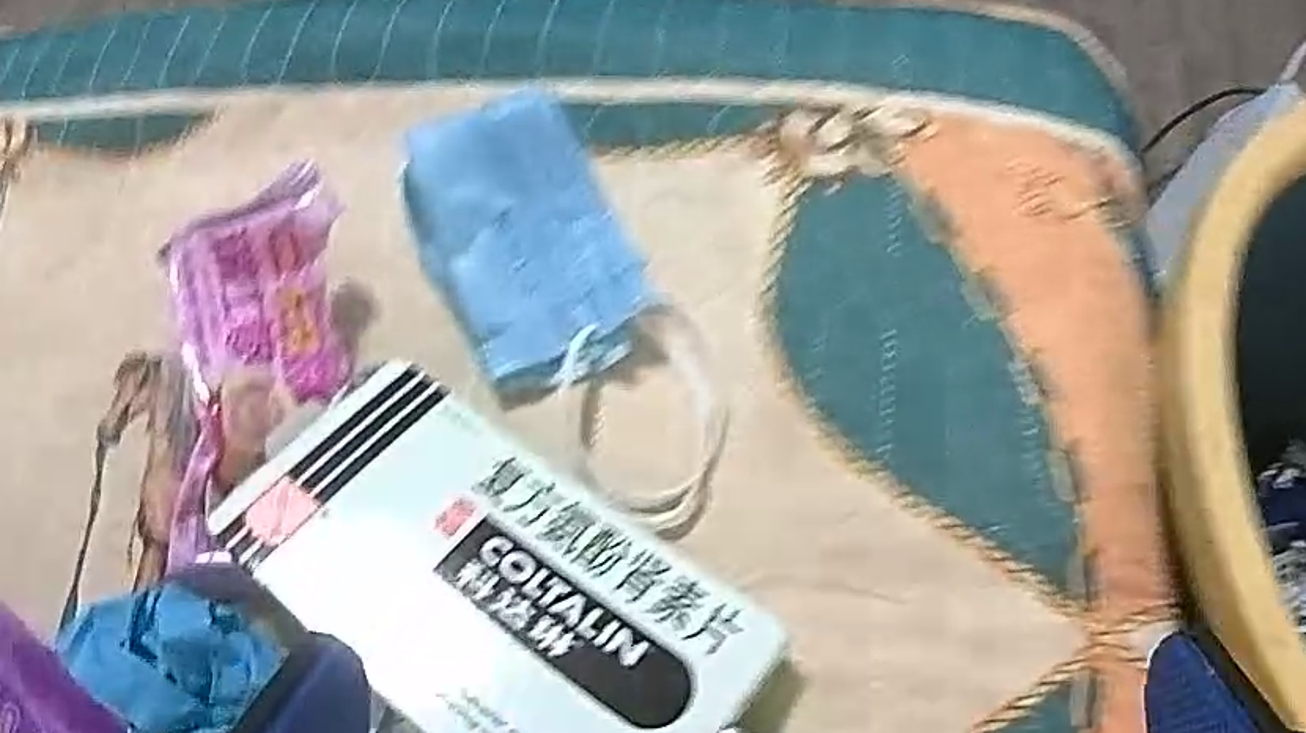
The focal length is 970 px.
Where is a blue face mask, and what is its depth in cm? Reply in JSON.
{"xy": [520, 241], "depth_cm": 25.2}
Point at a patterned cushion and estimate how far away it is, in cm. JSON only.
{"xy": [929, 359], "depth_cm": 25.6}
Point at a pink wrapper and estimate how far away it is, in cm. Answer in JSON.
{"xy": [252, 312], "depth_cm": 24.2}
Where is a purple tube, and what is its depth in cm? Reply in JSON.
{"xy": [24, 713], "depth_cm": 18.1}
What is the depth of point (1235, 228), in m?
0.240
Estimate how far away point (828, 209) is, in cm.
27.6
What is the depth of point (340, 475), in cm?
21.7
